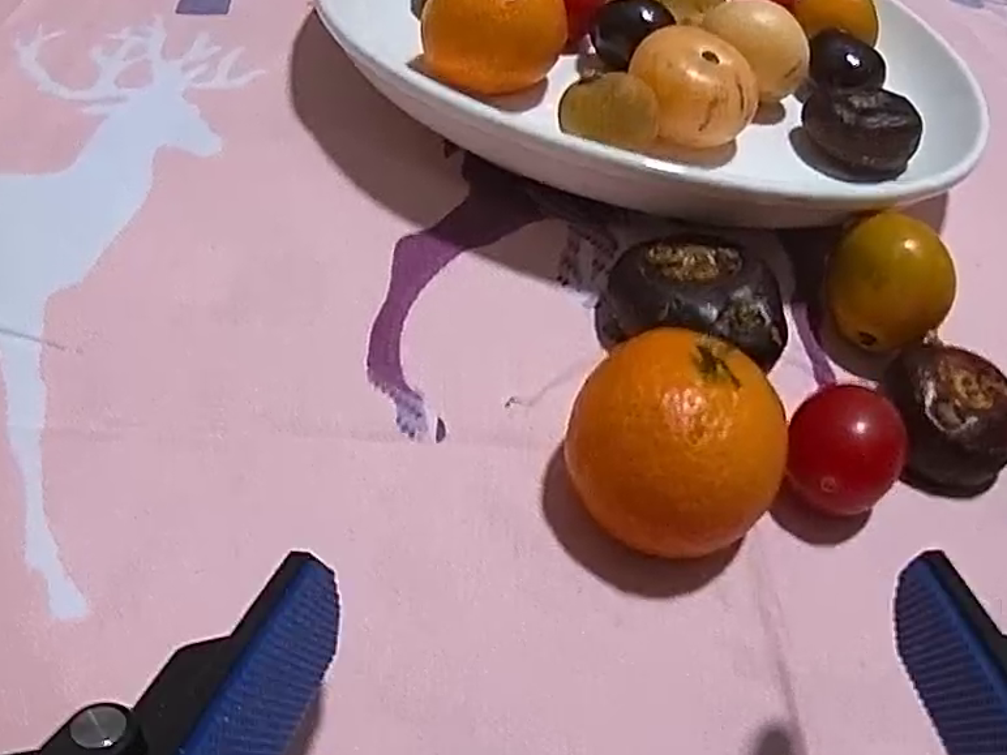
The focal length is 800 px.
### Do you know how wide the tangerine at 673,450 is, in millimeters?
43

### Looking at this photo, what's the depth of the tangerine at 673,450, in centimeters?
14.6

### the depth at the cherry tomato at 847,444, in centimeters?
16.7

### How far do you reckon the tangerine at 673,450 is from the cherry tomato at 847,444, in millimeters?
44

